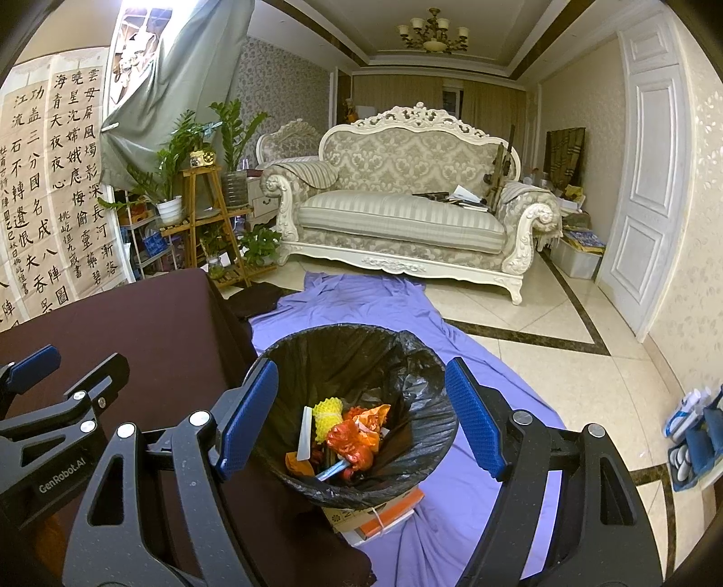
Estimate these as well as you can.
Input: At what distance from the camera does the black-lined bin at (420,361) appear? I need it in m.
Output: 0.389 m
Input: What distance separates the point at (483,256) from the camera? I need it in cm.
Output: 147.7 cm
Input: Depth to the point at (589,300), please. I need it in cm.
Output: 160.0 cm
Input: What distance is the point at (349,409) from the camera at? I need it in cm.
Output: 40.8 cm
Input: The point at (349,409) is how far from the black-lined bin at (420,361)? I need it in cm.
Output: 13.4 cm
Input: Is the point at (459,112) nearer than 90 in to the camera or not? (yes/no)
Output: no
